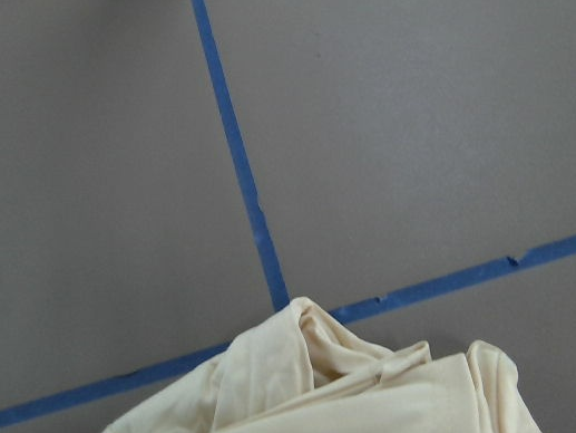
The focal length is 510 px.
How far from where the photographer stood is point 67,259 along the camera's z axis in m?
0.303

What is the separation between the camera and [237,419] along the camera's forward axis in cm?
24.1

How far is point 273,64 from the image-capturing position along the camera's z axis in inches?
13.91

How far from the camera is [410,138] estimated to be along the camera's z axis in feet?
1.033

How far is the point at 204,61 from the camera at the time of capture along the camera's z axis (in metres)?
0.360

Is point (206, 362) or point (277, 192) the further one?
point (277, 192)

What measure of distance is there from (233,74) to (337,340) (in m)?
0.196

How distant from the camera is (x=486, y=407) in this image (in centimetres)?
23.8

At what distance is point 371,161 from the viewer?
31.1cm

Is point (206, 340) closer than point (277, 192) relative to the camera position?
Yes

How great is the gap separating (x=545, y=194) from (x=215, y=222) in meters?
0.187

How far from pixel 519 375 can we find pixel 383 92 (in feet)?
0.609

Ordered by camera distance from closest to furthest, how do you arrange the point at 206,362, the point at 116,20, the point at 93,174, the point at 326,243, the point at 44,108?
1. the point at 206,362
2. the point at 326,243
3. the point at 93,174
4. the point at 44,108
5. the point at 116,20

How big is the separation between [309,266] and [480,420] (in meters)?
0.112

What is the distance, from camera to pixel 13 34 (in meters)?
0.394

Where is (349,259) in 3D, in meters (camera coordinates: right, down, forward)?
(0.034, 0.024, 0.282)

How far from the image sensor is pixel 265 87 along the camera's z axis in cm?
34.5

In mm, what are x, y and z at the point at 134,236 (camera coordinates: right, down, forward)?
(-91, 12, 305)

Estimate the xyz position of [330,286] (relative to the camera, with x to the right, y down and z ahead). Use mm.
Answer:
(23, 37, 274)

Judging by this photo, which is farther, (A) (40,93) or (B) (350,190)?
(A) (40,93)

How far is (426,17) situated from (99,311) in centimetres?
28.4

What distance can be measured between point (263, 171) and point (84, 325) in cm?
13.5

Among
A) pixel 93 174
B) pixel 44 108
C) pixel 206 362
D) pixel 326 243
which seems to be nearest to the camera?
pixel 206 362
